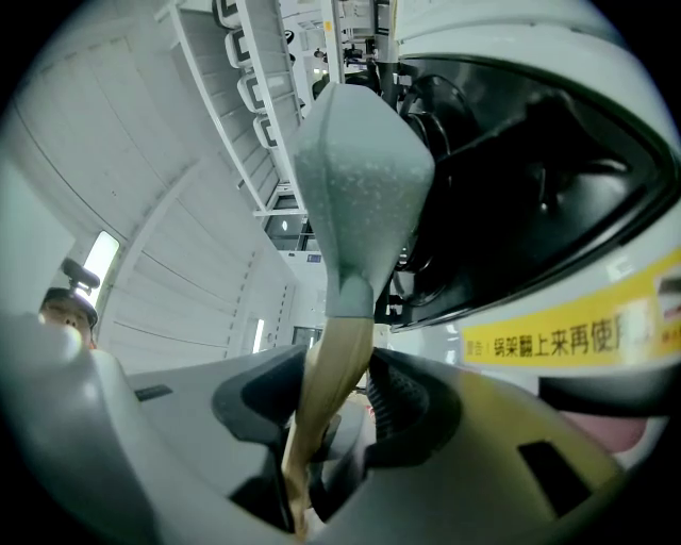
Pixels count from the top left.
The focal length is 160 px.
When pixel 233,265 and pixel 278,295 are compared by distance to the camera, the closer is pixel 233,265.
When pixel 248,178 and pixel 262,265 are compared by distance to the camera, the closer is pixel 248,178.
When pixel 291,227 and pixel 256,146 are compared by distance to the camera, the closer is pixel 256,146.
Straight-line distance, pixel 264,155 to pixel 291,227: 4.27 m.
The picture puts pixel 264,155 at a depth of 1.42 m.
